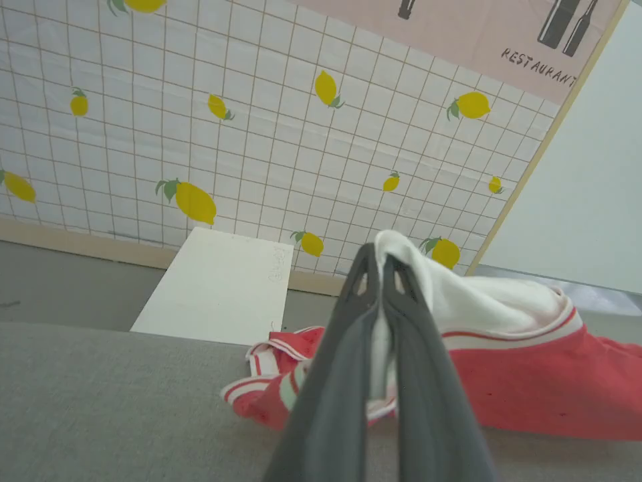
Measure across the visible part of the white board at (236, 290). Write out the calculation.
True size ≈ 22.5 cm
Endpoints: (161, 278), (285, 298)
Size in the image = √((285 − 161)² + (298 − 278)²) = 126 px
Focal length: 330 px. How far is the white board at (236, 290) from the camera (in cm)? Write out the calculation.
Depth = focal length × true size ÷ size in the image = 330 × 22.5 ÷ 126 = 58.9 cm
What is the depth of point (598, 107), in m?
0.87
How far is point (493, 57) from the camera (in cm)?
60.2
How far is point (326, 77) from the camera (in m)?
0.59
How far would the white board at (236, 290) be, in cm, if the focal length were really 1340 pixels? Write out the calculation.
Depth = focal length × true size ÷ size in the image = 1340 × 22.5 ÷ 126 = 239.3 cm
